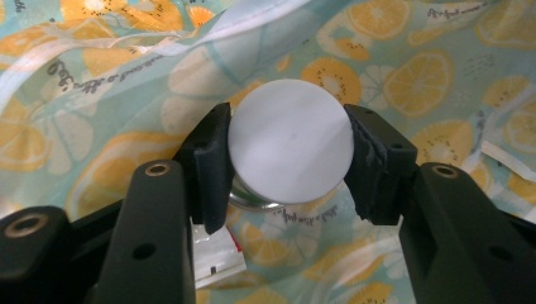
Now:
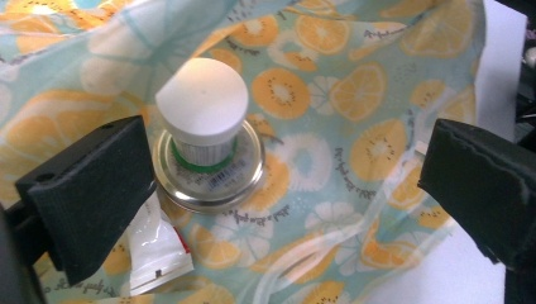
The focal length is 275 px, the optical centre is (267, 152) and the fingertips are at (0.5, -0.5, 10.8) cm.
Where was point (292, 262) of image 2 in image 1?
[344, 270]
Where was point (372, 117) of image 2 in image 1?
[432, 113]
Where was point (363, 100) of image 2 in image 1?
[422, 93]
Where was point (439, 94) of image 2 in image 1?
[518, 92]
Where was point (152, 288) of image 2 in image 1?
[208, 283]
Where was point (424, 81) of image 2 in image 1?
[502, 78]
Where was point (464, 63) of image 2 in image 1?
out of view
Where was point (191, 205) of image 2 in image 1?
[242, 206]
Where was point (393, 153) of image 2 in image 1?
[456, 159]
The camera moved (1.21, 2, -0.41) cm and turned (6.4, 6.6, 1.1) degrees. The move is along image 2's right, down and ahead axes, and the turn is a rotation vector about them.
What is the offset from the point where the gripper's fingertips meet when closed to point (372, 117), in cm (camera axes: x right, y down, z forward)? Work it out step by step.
Match in image 1: (432, 113)
Lens distortion: small
With the camera's turn undone = (432, 113) rotated by (-6.4, -6.6, -1.1) degrees = (390, 143)
Shift in y = 143 − 117 = 26 px
Pixels from centre = 143 − 152 = -9 px
Depth = (focal length × move down − pixels from centre × move ahead) ÷ shift = (275 × 2 − (-9) × (-0.41)) ÷ 26 = (550 − 3.69) ÷ 26 = 546.31 ÷ 26 = 21.0 cm
Right of the camera = (x − centre x) × depth ÷ focal length = (372 − 267) × 21.0 ÷ 275 = 8.0 cm
Down from the camera = (y − centre y) × depth ÷ focal length = (117 − 152) × 21.0 ÷ 275 = -2.7 cm
From the fingertips = (right, down, depth) − fingertips = (8.0, -2.7, 21.0) − (0.5, -0.5, 10.8) = (7.5, -2.2, 10.2) cm
Would closing now pinch that exact spot? no
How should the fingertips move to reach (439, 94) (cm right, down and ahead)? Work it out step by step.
Match in image 1: (518, 92)
Lens distortion: small
With the camera's turn undone = (518, 92) rotated by (-6.4, -6.6, -1.1) degrees = (461, 123)
Shift in y = 123 − 94 = 29 px
Pixels from centre = 123 − 152 = -29 px
Depth = (focal length × move down − pixels from centre × move ahead) ÷ shift = (275 × 2 − (-29) × (-0.41)) ÷ 29 = (550 − 11.89) ÷ 29 = 538.11 ÷ 29 = 18.6 cm
Right of the camera = (x − centre x) × depth ÷ focal length = (439 − 267) × 18.6 ÷ 275 = 11.6 cm
Down from the camera = (y − centre y) × depth ÷ focal length = (94 − 152) × 18.6 ÷ 275 = -3.9 cm
From the fingertips = (right, down, depth) − fingertips = (11.6, -3.9, 18.6) − (0.5, -0.5, 10.8) = (11.1, -3.4, 7.8) cm
Would closing now pinch that exact spot? no
